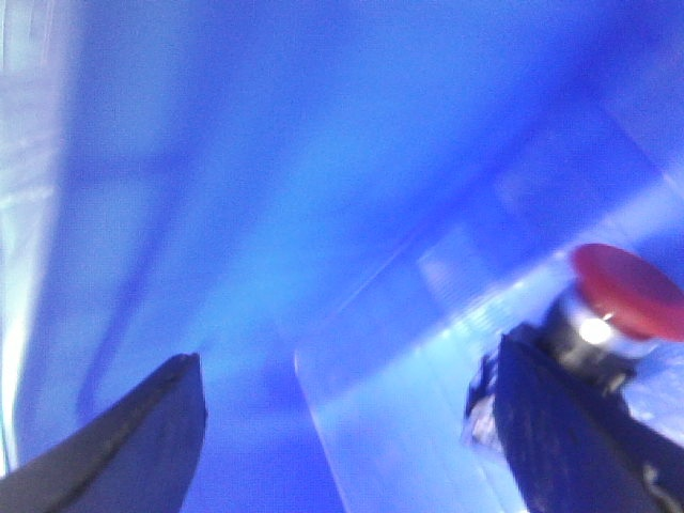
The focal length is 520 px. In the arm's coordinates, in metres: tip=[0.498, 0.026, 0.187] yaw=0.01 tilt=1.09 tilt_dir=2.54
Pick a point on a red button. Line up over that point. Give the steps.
Red button: at (621, 285)
Where the gripper would land: (603, 370)
Error right in the picture ≈ 0.013 m
Error up in the picture ≈ 0.025 m
Picture right, in the arm's axes = (cos(yaw), sin(yaw)) = (cos(0.01), sin(0.01)) = (1.000, 0.010)
Picture up, in the arm's axes = (-sin(yaw), cos(yaw)) = (-0.010, 1.000)
Move = error right · picture right + error up · picture up = 0.013 · (1.000, 0.010) + 0.025 · (-0.010, 1.000) = (0.013, 0.025) m
New position = tip + move = (0.498, 0.026) + (0.013, 0.025) = (0.511, 0.051) m
Distance to move = √(0.013² + 0.025²) = 0.028 m
Lined up already (within 0.02 m)? 0.028 ≥ 0.02, so no
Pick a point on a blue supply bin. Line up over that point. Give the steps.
Blue supply bin: at (343, 189)
Where the gripper would land: (603, 370)
Error right in the picture ≈ -0.045 m
Error up in the picture ≈ 0.061 m
Picture right, in the arm's axes = (cos(yaw), sin(yaw)) = (cos(0.01), sin(0.01)) = (1.000, 0.010)
Picture up, in the arm's axes = (-sin(yaw), cos(yaw)) = (-0.010, 1.000)
Move = error right · picture right + error up · picture up = -0.045 · (1.000, 0.010) + 0.061 · (-0.010, 1.000) = (-0.046, 0.061) m
New position = tip + move = (0.498, 0.026) + (-0.046, 0.061) = (0.452, 0.087) m
Distance to move = √((-0.046)² + 0.061²) = 0.076 m
Lined up already (within 0.02 m)? 0.076 ≥ 0.02, so no
